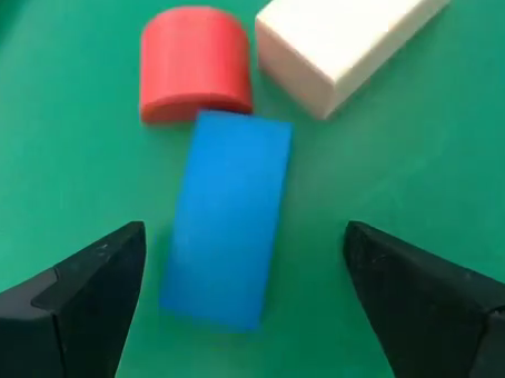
1. If a tool must reach the blue bar from the side not facing the cream block @ (x=356, y=28), is that left or right, from the camera's view?
left
2. Sweeping upward from the bottom border of the picture, would the blue bar be reached before the cream block @ (x=356, y=28)?
yes
3. Which side of the blue bar is the midpoint between the cream block @ (x=356, y=28) and the blue bar, left or right?
right
4. Using top-left origin pixel coordinates, which of the blue bar or the cream block @ (x=356, y=28) has the minimum vertical coordinate?
the cream block
